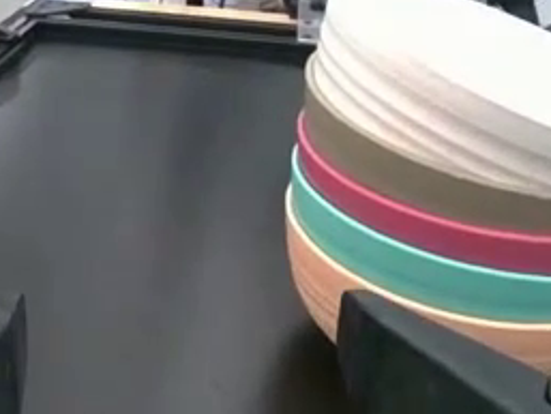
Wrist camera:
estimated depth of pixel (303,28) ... 75 cm.
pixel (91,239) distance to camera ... 41 cm.
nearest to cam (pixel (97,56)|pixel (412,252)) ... Pixel (412,252).
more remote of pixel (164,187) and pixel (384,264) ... Pixel (164,187).
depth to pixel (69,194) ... 45 cm.
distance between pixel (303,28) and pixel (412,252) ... 53 cm.
